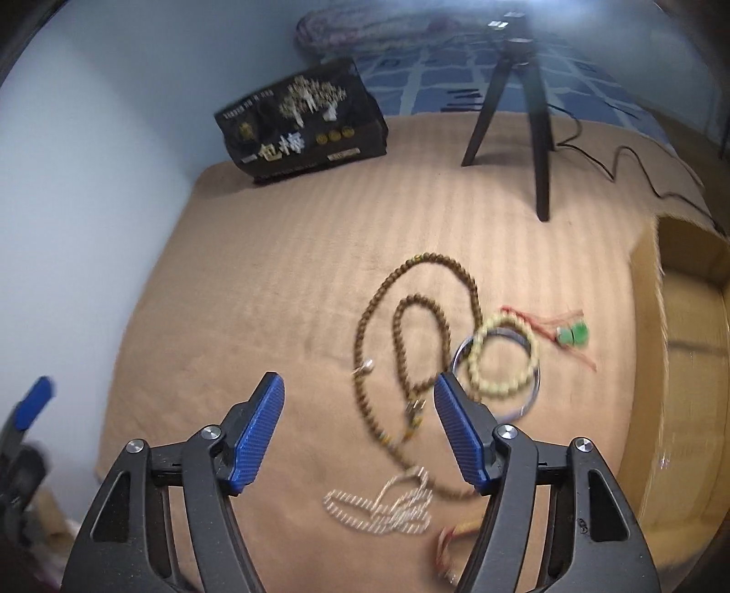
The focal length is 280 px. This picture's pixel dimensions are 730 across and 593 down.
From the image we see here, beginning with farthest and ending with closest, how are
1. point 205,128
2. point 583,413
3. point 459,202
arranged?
point 205,128 → point 459,202 → point 583,413

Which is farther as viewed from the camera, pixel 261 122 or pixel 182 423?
pixel 261 122

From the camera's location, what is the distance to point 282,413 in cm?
24.8

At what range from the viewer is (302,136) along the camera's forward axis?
34.6 centimetres

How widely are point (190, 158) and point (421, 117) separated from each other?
0.524 metres

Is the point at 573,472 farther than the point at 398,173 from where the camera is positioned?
No

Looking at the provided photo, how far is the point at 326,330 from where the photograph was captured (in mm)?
271

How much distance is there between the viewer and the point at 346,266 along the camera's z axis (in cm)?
29.6

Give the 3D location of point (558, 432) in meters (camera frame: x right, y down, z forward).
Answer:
(0.154, 0.100, 0.160)

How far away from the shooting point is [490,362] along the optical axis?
0.205 m

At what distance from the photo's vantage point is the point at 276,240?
355 millimetres

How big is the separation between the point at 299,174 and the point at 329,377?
325 millimetres

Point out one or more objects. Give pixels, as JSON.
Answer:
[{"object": "long brown wooden bead necklace", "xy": [365, 319]}]

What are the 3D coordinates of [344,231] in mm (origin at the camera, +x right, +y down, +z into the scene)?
(-17, -83, 319)

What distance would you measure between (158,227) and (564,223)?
70.6 cm

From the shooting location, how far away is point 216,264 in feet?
1.253

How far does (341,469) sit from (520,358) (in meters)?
0.174

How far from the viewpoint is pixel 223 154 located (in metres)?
0.603
